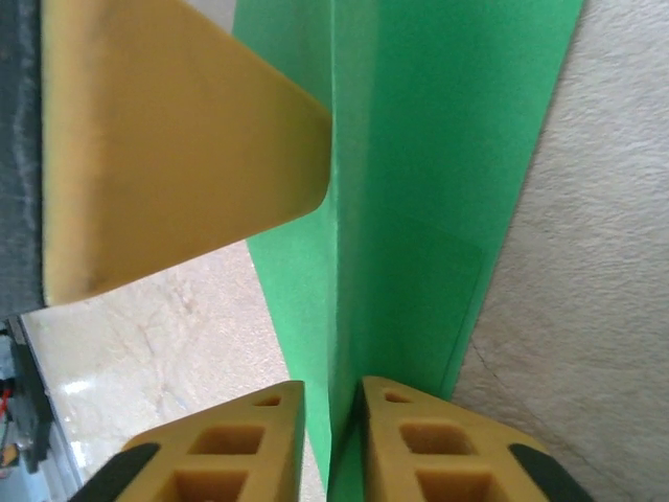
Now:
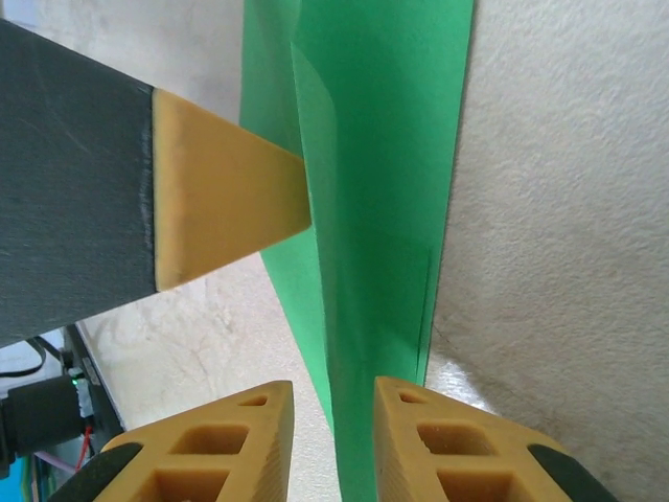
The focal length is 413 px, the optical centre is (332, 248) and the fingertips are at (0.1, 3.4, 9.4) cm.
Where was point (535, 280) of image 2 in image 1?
[655, 318]
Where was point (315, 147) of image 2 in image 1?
[351, 91]
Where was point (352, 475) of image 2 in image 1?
out of view
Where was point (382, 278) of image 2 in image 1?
[410, 279]
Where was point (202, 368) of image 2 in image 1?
[148, 348]
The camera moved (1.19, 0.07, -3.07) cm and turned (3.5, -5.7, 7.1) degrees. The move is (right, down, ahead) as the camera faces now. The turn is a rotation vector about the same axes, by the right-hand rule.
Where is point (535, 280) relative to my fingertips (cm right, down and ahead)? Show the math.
In image 1: (655, 318)
Lens distortion: small
Corrected for the turn = (655, 318) rotated by (-3.5, 5.7, -7.1) degrees = (740, 304)
Shift in x = 740 - 535 = 205 px
Pixels from centre = 740 - 332 = 408 px
Depth = (focal length · move right - pixels from centre · move ahead) / shift = (413 · 1.19 - 408 · (-3.07)) / 205 = (491.47 - (-1252.56)) / 205 = 1744.03 / 205 = 8.5 cm
Right of the camera = (x - centre x) · depth / focal length = (535 - 332) · 8.5 / 413 = 4.2 cm
Down from the camera = (y - centre y) · depth / focal length = (280 - 248) · 8.5 / 413 = 0.7 cm
From the fingertips = (right, down, depth) - fingertips = (4.2, 0.7, 8.5) - (0.1, 3.4, 9.4) = (4.1, -2.7, -0.9) cm
Would the fingertips close on that exact spot? no
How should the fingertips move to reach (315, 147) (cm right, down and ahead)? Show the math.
In image 1: (351, 91)
Lens distortion: small
Corrected for the turn = (351, 91) rotated by (-3.5, 5.7, -7.1) degrees = (374, 115)
Shift in x = 374 - 315 = 59 px
Pixels from centre = 374 - 332 = 42 px
Depth = (focal length · move right - pixels from centre · move ahead) / shift = (413 · 1.19 - 42 · (-3.07)) / 59 = (491.47 - (-128.94)) / 59 = 620.41 / 59 = 10.5 cm
Right of the camera = (x - centre x) · depth / focal length = (315 - 332) · 10.5 / 413 = -0.4 cm
Down from the camera = (y - centre y) · depth / focal length = (147 - 248) · 10.5 / 413 = -2.6 cm
From the fingertips = (right, down, depth) - fingertips = (-0.4, -2.6, 10.5) - (0.1, 3.4, 9.4) = (-0.5, -6.0, 1.1) cm
Would the fingertips close on that exact spot? no
